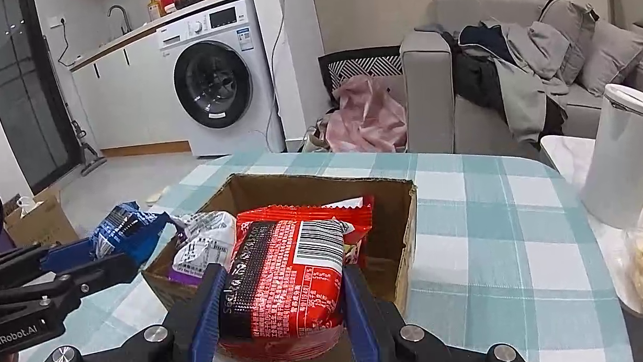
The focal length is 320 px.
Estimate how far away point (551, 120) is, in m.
0.907
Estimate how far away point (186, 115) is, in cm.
203.5
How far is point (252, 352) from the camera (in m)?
0.108
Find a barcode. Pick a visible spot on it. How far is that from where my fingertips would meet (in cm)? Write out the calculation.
Where the fingertips would meet: pixel (285, 283), depth ~ 12.9 cm
Barcode: pixel (318, 242), depth ~ 12.5 cm
Forward = object depth - fingertip depth = 12.5 - 12.9 = -0.4 cm
Right of the fingertips ~ 1.3 cm
Down from the fingertips ~ -1.8 cm
Total distance = sqrt(forward**2 + right**2 + down**2) = sqrt((-0.4)**2 + 1.3**2 + (-1.8)**2) = 2.3 cm
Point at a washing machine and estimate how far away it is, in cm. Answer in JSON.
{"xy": [216, 53], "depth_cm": 163.5}
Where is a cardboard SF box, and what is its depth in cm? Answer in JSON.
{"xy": [391, 242], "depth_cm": 33.1}
